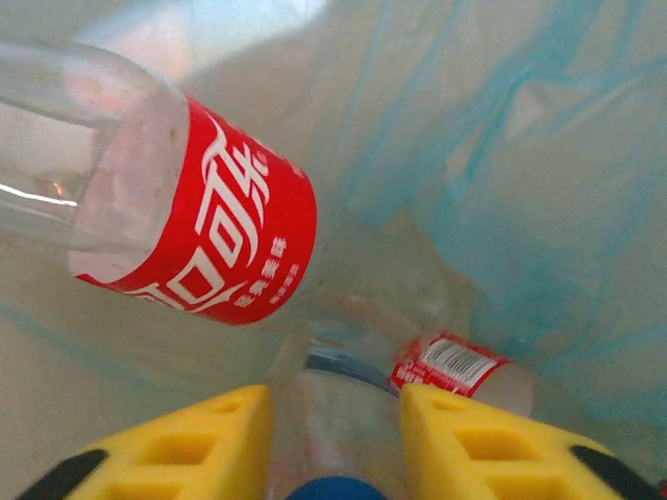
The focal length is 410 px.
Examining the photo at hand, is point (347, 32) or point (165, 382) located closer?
point (347, 32)

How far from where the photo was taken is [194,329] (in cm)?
30.4

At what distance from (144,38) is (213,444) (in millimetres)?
279

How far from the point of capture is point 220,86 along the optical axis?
30.5 centimetres

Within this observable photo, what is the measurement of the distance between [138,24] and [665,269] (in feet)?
1.096

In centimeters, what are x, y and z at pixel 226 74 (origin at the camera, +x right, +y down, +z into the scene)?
(-7.4, -12.8, 29.5)

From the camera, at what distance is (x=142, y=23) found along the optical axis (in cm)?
25.4

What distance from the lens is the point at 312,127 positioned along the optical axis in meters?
0.308

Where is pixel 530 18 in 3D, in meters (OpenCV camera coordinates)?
(0.137, -0.158, 0.275)

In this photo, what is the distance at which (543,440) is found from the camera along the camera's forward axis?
65mm

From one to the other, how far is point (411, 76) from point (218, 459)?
11.47 inches

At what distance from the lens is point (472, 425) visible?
70 millimetres

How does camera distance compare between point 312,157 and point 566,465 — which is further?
point 312,157

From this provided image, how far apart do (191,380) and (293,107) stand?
22.1 cm

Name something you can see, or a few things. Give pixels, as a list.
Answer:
- red-labelled bottle (198, 229)
- clear blue-capped bottle (336, 438)
- blue liner (521, 156)

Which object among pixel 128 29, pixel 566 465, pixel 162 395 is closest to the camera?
pixel 566 465

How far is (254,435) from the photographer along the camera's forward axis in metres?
0.078

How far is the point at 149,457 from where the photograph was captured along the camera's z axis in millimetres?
66
